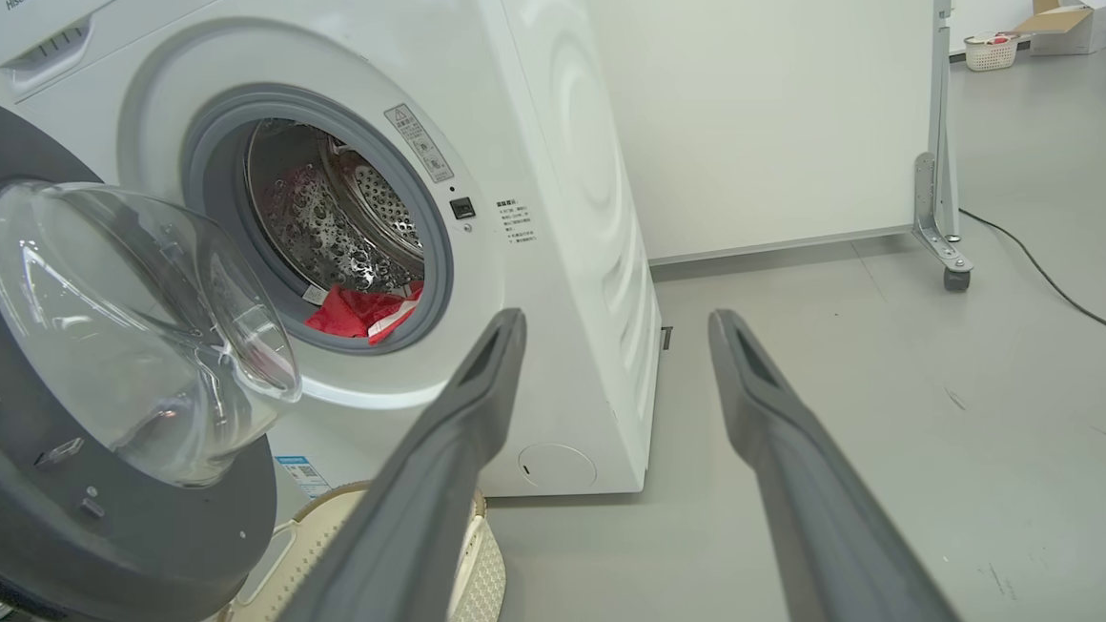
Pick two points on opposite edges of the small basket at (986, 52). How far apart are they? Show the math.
Physical span ≈ 18.3 cm
Opposite edges: (966, 54), (1015, 51)
Span in pixels = √((1015 - 966)² + (54 - 51)²) = 49 px
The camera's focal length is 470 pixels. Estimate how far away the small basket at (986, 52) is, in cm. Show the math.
Depth = focal length · physical span / span in pixels = 470 · 18.3 / 49 = 175.5 cm
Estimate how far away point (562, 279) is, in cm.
45.4
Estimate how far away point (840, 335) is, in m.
0.77
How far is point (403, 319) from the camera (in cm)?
54.1
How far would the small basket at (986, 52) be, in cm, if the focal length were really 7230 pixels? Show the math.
Depth = focal length · physical span / span in pixels = 7230 · 18.3 / 49 = 2700.2 cm
